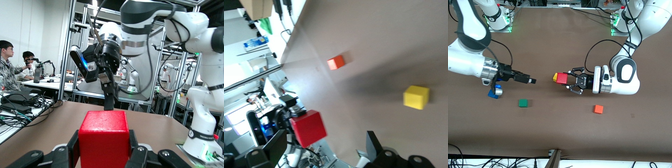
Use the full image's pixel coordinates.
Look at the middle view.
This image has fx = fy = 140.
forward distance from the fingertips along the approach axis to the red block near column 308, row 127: 12.4 centimeters
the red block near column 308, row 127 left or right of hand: left
